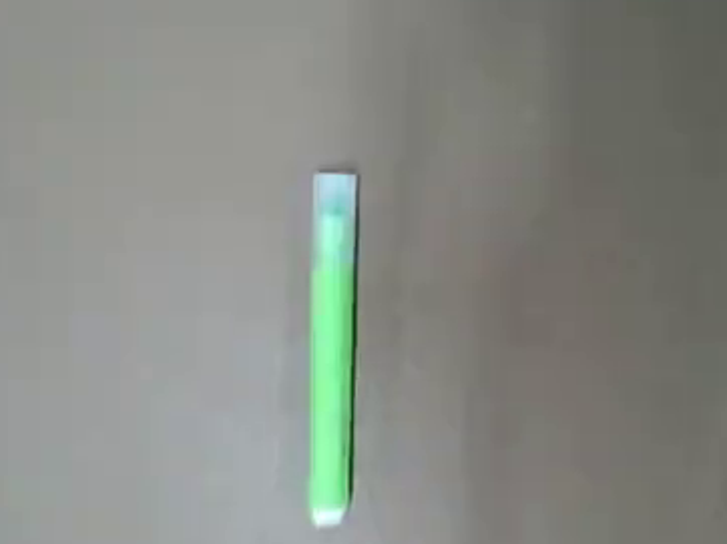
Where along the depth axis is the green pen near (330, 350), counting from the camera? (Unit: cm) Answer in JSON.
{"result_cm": 29.4}
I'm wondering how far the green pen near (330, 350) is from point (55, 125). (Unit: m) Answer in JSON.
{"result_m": 0.131}
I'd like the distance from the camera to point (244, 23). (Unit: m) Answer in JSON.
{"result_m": 0.293}
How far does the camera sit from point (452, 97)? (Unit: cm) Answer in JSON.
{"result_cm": 28.5}
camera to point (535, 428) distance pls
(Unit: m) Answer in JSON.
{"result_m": 0.290}
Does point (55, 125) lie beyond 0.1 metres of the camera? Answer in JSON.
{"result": true}
